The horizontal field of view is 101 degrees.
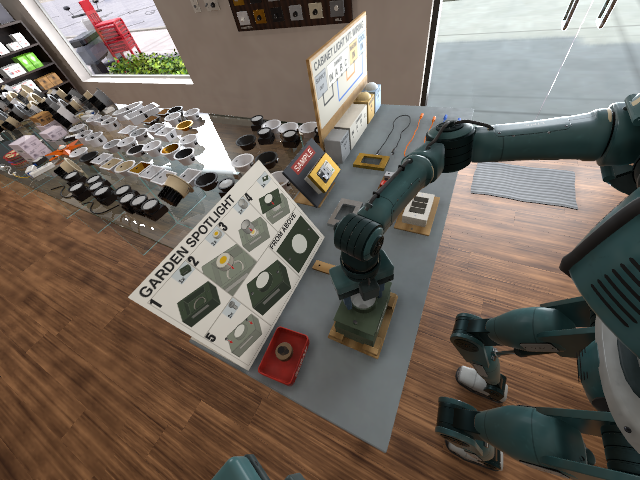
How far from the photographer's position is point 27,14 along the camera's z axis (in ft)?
11.242

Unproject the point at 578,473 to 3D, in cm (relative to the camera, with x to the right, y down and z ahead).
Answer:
(46.5, 42.0, 47.1)

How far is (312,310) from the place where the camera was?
2.225ft

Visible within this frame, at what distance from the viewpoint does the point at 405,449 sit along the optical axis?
3.561 feet

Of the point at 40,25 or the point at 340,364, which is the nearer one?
the point at 340,364

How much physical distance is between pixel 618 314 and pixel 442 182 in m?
0.668

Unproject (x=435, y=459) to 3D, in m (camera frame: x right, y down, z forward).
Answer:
(0.464, 0.882, 1.052)

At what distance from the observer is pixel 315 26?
2.082m

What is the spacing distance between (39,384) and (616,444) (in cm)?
243.6

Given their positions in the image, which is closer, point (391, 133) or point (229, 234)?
point (229, 234)

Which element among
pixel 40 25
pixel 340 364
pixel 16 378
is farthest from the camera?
pixel 40 25

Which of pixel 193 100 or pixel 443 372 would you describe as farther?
pixel 193 100

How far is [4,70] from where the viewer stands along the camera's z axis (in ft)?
11.181

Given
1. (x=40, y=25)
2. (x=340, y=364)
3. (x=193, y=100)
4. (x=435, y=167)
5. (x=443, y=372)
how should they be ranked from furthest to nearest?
(x=40, y=25), (x=193, y=100), (x=443, y=372), (x=340, y=364), (x=435, y=167)

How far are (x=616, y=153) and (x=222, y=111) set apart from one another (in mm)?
3567

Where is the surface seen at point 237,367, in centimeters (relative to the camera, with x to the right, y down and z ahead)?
(-19.4, 30.1, 61.7)

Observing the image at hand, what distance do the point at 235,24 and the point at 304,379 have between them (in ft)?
9.655

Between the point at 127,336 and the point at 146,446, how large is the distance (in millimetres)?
658

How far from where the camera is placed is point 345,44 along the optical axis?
0.981 m

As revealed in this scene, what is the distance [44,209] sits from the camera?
8.938 feet

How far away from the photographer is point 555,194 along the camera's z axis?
1.788 metres

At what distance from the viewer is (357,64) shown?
3.673 ft

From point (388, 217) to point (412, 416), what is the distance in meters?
1.141
